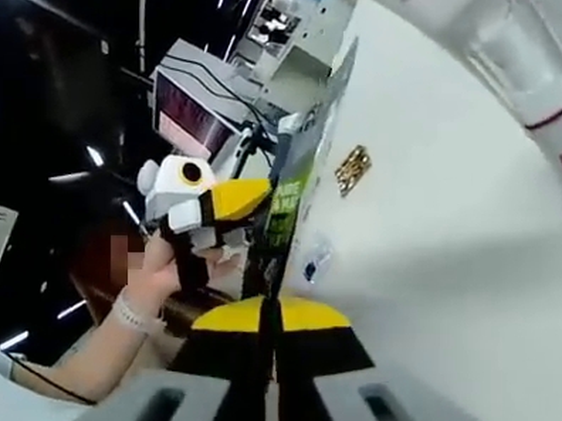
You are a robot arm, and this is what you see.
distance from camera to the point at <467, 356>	13 centimeters
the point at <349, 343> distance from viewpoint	8 centimeters
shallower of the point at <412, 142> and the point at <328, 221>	the point at <412, 142>
